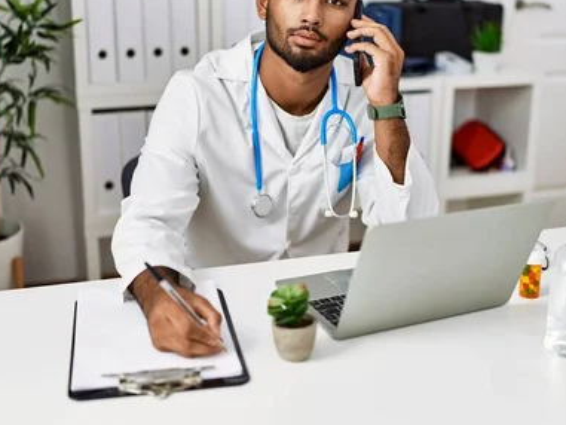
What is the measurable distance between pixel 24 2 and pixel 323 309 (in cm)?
204

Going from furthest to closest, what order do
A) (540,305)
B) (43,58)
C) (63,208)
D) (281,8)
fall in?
(63,208) > (43,58) > (281,8) > (540,305)

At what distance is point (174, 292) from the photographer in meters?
1.28

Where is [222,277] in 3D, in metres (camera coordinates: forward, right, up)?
(1.48, -0.10, -0.11)

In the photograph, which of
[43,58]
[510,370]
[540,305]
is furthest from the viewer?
[43,58]

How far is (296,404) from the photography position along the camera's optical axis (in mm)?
1088

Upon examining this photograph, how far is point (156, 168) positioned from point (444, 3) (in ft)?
6.37

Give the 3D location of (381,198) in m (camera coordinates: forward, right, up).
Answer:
(1.72, 0.19, 0.03)

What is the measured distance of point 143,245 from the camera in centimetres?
144

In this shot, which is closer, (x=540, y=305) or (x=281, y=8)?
(x=540, y=305)

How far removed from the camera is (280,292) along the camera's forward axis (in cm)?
119

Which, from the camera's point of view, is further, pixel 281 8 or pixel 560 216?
pixel 560 216

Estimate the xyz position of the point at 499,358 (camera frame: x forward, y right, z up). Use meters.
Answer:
(1.21, 0.30, -0.20)

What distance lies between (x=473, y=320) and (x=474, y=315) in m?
0.02

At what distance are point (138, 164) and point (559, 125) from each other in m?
2.50

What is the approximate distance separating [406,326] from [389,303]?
0.23 feet

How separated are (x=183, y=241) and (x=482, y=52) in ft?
6.86

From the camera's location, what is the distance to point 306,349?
3.90 ft

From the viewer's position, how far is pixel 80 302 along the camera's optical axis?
1.38 metres

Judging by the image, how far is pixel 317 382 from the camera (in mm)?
1142

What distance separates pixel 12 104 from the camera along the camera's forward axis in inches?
106

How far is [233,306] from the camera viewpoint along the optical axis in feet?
4.49

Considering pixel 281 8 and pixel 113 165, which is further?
pixel 113 165
